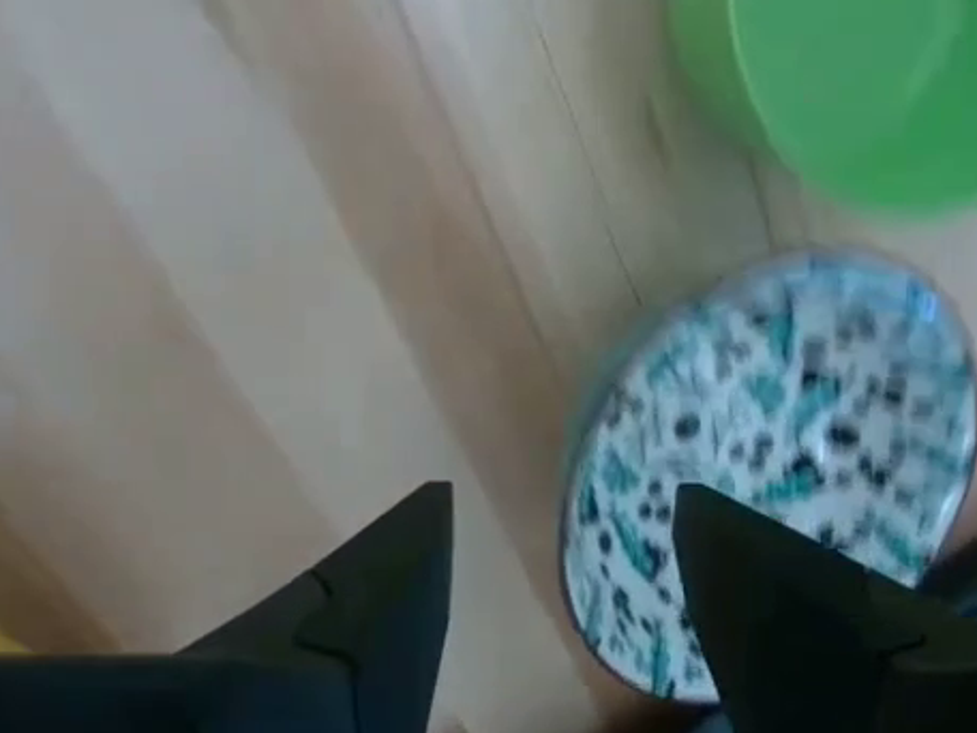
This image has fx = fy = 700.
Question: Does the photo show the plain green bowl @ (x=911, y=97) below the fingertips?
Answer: no

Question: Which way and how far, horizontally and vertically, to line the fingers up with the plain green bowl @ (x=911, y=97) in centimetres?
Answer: 10.6 cm to the right, then 6.6 cm up

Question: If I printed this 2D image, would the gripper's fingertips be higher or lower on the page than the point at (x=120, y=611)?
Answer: higher

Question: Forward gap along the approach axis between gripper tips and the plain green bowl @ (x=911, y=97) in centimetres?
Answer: 11.6 cm

